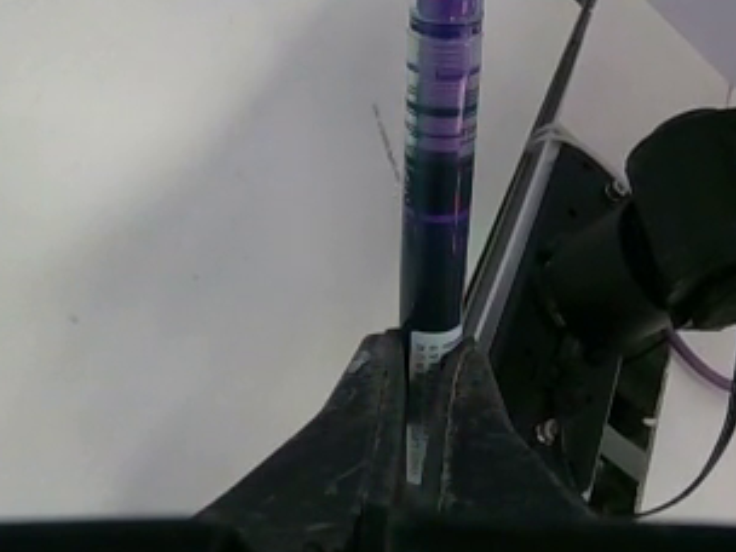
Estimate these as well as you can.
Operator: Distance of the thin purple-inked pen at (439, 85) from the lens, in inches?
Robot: 4.8 inches or so.
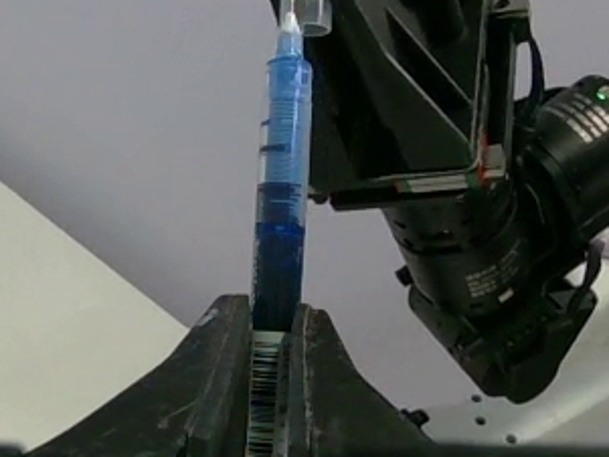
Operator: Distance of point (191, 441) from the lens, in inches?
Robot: 3.2 inches or so.
